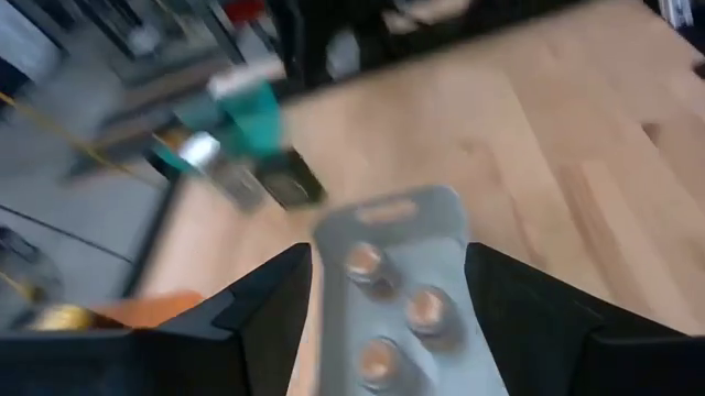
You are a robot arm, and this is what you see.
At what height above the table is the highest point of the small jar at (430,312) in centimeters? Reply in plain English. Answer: It reaches 6 centimeters.
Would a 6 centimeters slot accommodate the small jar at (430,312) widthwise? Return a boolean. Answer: true
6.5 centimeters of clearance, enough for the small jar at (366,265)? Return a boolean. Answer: true
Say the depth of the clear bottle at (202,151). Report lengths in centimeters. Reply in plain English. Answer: Roughly 44 centimeters.
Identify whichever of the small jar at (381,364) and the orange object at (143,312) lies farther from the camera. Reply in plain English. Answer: The orange object is the more distant one.
